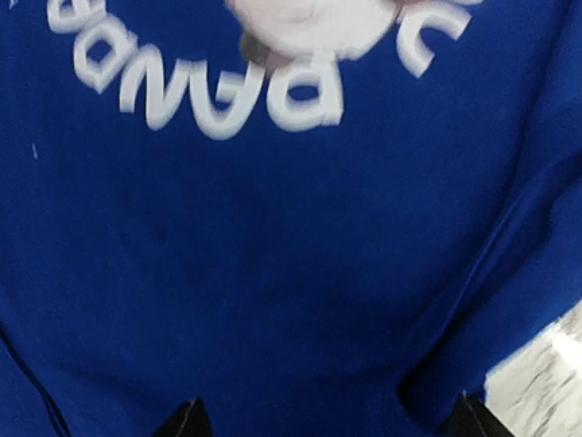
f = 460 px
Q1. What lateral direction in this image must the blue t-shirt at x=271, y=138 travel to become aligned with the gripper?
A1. right

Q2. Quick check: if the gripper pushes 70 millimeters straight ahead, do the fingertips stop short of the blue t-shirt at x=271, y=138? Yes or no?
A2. yes

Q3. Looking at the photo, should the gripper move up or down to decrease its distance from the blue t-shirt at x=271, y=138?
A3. up

